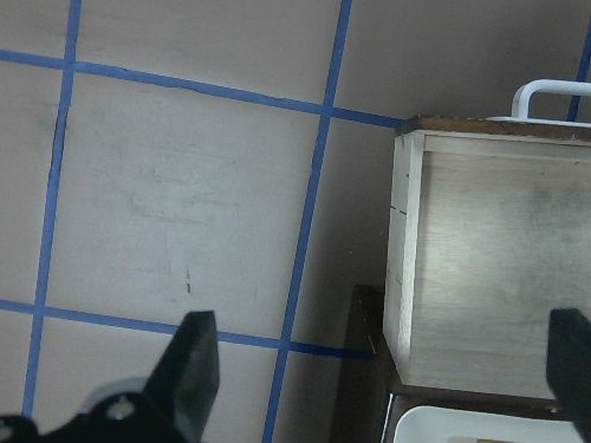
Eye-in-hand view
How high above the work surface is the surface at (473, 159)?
4.5 inches
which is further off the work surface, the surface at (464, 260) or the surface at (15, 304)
the surface at (464, 260)
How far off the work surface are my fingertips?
14.7 inches
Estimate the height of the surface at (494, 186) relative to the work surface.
4.5 inches
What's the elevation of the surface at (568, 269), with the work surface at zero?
4.8 inches
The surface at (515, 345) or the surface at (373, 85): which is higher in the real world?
the surface at (515, 345)
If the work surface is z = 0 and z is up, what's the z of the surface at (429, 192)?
4.6 inches
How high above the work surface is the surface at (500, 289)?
4.9 inches
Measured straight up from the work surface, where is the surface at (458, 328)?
5.0 inches
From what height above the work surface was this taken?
20.7 inches
